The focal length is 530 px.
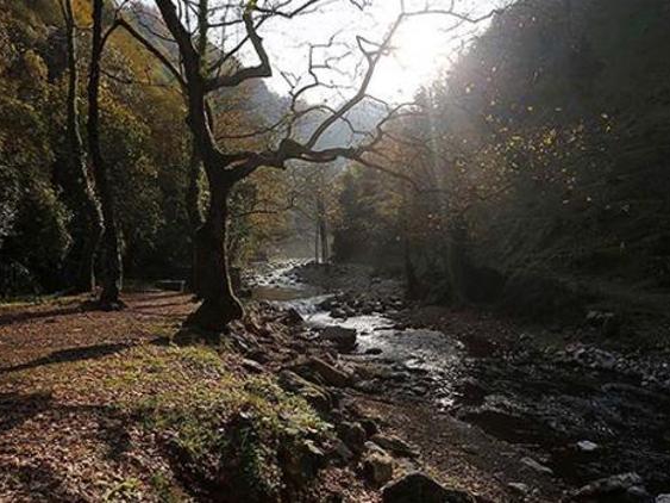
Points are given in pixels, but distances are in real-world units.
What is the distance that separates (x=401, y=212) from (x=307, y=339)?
541 inches

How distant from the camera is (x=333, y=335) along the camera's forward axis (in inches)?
948

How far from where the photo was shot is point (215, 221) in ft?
47.4

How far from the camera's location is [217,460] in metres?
7.02

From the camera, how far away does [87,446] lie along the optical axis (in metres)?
6.29

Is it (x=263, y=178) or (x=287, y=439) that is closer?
(x=287, y=439)

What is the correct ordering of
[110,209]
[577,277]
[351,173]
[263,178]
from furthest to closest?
[351,173]
[263,178]
[577,277]
[110,209]

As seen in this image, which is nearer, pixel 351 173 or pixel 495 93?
pixel 495 93

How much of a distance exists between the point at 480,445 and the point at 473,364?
7951 millimetres

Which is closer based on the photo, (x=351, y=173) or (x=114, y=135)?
(x=114, y=135)

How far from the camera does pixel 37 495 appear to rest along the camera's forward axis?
206 inches

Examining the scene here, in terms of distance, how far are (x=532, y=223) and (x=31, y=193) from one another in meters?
27.3

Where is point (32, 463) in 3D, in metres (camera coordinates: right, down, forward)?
(-3.13, 2.19, 5.71)

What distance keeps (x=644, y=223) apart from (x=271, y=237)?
118 ft

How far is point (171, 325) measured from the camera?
1476cm

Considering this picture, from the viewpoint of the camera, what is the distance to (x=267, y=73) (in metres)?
14.5

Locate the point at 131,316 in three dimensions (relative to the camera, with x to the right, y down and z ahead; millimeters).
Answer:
(-5987, 1914, 16083)

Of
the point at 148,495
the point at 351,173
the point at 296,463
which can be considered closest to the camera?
the point at 148,495

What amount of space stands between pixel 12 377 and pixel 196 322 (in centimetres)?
585

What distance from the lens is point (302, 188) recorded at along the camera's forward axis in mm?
37882

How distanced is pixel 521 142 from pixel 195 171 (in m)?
13.6

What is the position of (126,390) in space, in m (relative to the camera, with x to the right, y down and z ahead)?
(-3.14, 2.10, 8.24)

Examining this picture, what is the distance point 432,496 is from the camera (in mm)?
7839
